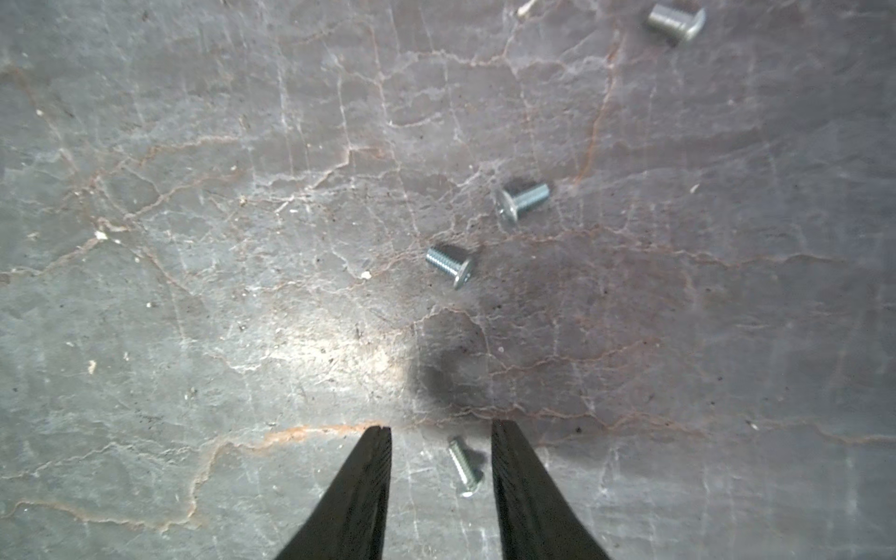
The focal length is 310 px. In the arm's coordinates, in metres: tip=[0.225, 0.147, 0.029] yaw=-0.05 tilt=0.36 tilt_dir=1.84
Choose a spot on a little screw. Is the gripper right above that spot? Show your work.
Little screw: pixel (471, 479)
Spot straight below the gripper: (450, 408)
Offset right in the image ≈ 0.008 m
Offset up in the image ≈ -0.026 m
Image right, in the arm's axes = (cos(yaw), sin(yaw)) = (cos(-0.05), sin(-0.05)) = (0.999, -0.050)
Image up, in the arm's axes = (-sin(yaw), cos(yaw)) = (0.050, 0.999)
Move = offset right × image right + offset up × image up = 0.008 × (0.999, -0.050) + (-0.026) × (0.050, 0.999) = (0.007, -0.026) m
Goal = tip + move = (0.225, 0.147) + (0.007, -0.026) = (0.232, 0.121) m
Length of the move = √(0.007² + (-0.026)²) = 0.027 m
Lined up (within 0.02 m)? 0.027 ≥ 0.02, so no
